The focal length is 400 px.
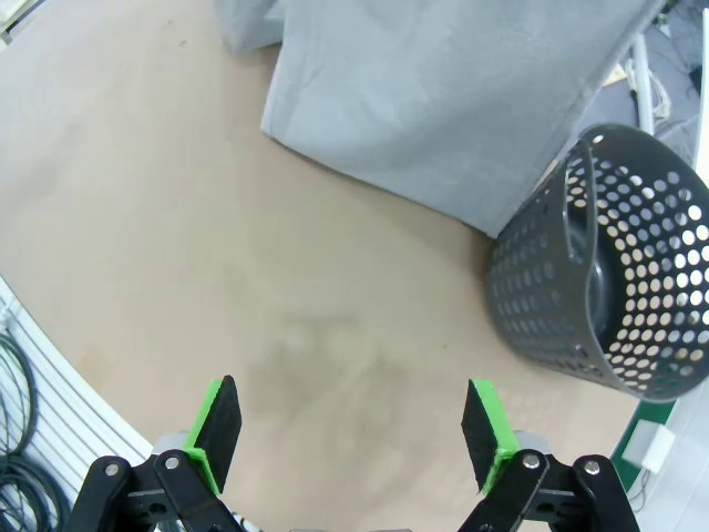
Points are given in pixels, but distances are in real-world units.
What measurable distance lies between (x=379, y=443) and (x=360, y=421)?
3.3 cm

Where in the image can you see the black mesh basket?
(609, 278)

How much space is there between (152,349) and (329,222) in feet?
0.79

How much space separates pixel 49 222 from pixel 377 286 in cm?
41.7

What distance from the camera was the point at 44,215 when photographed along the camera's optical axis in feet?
1.30

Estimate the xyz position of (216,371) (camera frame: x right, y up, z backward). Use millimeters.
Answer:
(-145, -100, -395)

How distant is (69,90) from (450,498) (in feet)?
2.42

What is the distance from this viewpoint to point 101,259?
0.40 meters

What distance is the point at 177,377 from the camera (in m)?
0.39

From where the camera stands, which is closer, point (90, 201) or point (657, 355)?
point (657, 355)

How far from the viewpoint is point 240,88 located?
0.45m

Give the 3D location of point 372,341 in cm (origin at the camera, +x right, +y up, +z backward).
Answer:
(1.9, -6.9, -41.8)

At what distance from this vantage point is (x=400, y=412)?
1.344 ft

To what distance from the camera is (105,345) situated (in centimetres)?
38.4

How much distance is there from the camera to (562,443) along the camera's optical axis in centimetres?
42.5

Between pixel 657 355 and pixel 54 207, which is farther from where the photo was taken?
pixel 54 207

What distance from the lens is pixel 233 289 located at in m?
0.41
